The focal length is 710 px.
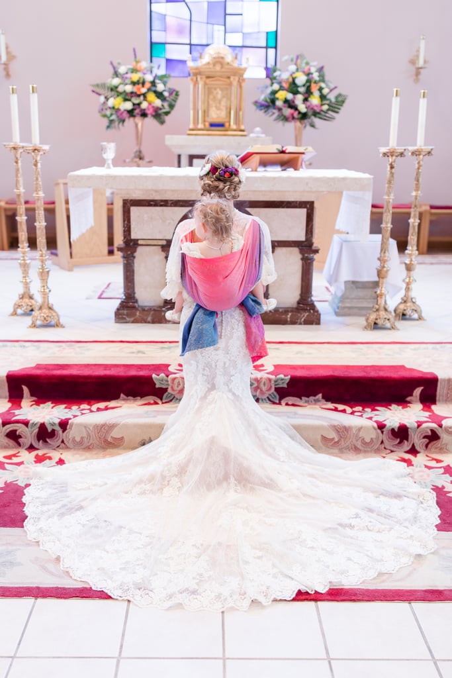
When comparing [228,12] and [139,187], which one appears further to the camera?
[228,12]

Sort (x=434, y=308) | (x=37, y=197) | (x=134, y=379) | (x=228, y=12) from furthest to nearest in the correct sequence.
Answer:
(x=228, y=12) → (x=434, y=308) → (x=37, y=197) → (x=134, y=379)

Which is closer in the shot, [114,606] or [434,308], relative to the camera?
[114,606]

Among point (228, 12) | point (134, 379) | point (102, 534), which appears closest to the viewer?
point (102, 534)

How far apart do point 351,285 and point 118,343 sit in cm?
208

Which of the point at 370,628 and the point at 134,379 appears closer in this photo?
the point at 370,628

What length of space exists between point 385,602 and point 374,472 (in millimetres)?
946

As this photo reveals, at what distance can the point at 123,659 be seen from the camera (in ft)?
7.89

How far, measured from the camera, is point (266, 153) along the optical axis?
18.0 ft

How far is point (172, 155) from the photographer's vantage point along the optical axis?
961 cm

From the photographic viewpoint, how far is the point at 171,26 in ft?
30.6

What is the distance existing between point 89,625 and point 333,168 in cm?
823

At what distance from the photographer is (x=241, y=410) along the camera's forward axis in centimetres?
336

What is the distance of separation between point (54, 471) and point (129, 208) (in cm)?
243

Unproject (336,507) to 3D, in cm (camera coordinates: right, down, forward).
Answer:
(50, 76, 320)

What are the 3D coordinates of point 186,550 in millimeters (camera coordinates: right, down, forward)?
(-161, 857, 2881)

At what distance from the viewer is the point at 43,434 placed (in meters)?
4.02

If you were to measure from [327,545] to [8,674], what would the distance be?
131cm

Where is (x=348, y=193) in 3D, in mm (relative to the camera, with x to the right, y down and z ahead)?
(1005, -1197, 5832)

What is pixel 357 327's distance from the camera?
5.55 metres

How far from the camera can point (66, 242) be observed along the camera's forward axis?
777 centimetres

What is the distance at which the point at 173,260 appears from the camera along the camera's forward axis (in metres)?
3.24

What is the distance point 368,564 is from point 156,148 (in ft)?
25.4
